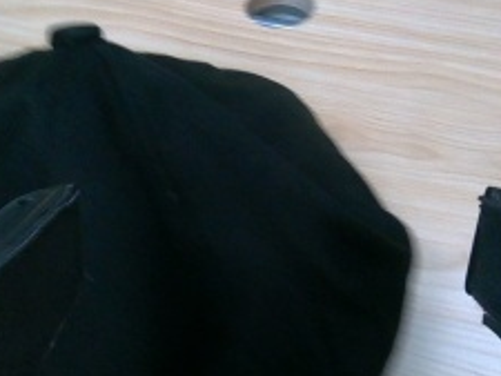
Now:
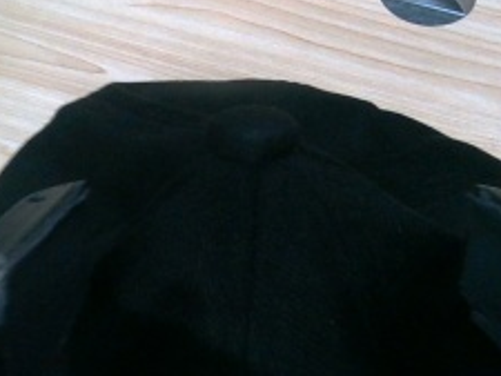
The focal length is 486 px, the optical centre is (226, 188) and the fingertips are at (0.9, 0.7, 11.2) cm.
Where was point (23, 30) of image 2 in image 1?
out of view
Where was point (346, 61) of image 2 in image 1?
[216, 53]
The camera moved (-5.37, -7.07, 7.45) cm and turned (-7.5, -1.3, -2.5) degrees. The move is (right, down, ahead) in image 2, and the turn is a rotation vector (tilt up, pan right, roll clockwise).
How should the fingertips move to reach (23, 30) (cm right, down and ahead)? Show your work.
Same point in image 1: out of view, so can't triangulate
Depth ≈ 27.0 cm
Right of the camera ≈ -11.4 cm
Down from the camera ≈ -8.9 cm
Offset = (right, down, depth) − fingertips = (-11.4, -8.9, 27.0) − (0.9, 0.7, 11.2) = (-12.3, -9.6, 15.8) cm
Between the fingers? no
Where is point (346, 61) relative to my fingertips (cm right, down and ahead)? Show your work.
Same point in image 1: (216, 53)
Lens distortion: small
With the camera's turn undone = (216, 53) rotated by (7.5, 1.3, 2.5) degrees = (234, -19)
Disparity in x = 234 − 346 = -112 px
Pixels from centre = 234 − 226 = 8 px
Depth = (focal length × move right − pixels from centre × move ahead) / disparity = (486 × (-5.37) − 8 × 7.45) / (-112) = (-2609.82 − 59.6) / (-112) = -2669.42 / (-112) = 23.8 cm
Right of the camera = (x − centre x) × depth / focal length = (346 − 226) × 23.8 / 486 = 5.9 cm
Down from the camera = (y − centre y) × depth / focal length = (61 − 188) × 23.8 / 486 = -6.2 cm
Offset = (right, down, depth) − fingertips = (5.9, -6.2, 23.8) − (0.9, 0.7, 11.2) = (5.0, -6.9, 12.6) cm
Between the fingers? no
